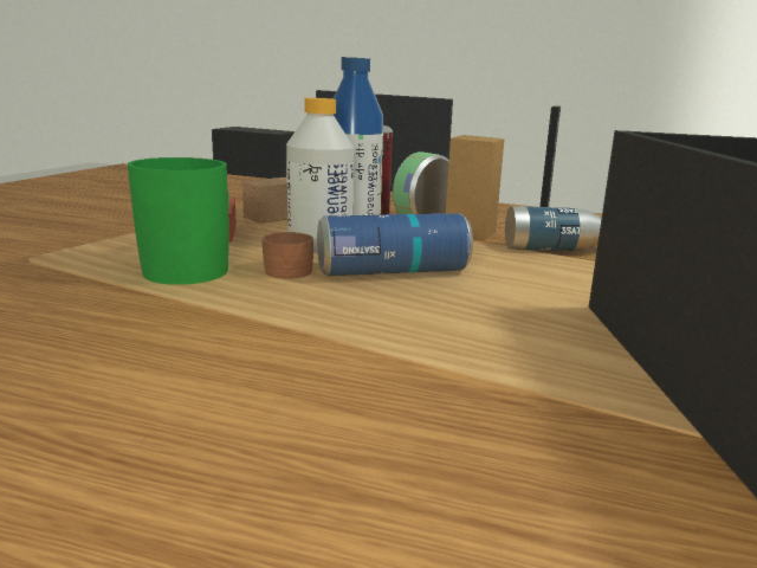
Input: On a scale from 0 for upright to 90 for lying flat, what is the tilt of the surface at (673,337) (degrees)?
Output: Around 0°.
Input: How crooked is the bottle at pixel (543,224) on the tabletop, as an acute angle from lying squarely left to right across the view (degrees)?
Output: Around 2°.
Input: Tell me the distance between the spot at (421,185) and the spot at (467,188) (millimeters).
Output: Around 55 millimetres.
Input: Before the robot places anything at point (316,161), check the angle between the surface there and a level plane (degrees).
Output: Around 90°.
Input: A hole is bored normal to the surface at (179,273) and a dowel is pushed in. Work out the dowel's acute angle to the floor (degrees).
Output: Around 5°.
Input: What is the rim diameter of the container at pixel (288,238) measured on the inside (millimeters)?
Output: Around 40 millimetres.
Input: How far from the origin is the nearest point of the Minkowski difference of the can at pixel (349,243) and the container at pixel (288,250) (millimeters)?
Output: Around 4 millimetres.
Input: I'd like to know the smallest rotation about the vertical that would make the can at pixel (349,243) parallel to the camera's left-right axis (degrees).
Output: Around 13°.
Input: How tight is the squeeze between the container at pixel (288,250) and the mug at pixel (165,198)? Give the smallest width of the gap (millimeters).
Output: Around 28 millimetres.
